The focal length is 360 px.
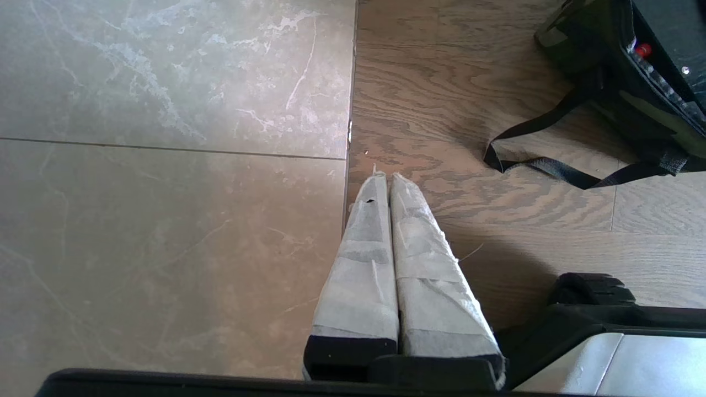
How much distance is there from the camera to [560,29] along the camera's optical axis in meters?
0.50

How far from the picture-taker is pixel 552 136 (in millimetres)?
569

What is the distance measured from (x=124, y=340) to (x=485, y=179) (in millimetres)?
677

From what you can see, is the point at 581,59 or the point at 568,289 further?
the point at 568,289

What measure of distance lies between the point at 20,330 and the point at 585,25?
1.01 meters

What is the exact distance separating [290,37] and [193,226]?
1.152 ft

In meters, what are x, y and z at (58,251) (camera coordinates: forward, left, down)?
(0.601, 0.516, 0.086)

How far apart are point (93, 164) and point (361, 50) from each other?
1.605ft

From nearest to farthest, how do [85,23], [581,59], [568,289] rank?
1. [581,59]
2. [568,289]
3. [85,23]

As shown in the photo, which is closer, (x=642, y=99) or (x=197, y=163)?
(x=642, y=99)

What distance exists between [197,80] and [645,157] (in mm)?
688

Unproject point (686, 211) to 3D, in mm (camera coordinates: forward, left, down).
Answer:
(571, -536, 15)

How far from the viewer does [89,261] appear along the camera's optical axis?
60.0 centimetres

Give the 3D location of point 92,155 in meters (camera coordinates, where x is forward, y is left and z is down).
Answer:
(0.589, 0.445, -0.080)

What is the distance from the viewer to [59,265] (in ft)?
1.98

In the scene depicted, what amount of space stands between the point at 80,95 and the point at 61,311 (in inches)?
14.77

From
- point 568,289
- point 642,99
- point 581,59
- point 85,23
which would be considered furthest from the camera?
point 85,23

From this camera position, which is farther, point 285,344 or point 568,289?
point 285,344

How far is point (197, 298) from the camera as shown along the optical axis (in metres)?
0.60

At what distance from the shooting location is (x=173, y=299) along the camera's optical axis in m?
0.60

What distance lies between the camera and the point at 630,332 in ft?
1.08

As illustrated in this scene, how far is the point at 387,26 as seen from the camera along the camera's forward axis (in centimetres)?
56.7

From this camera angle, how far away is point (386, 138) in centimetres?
57.7
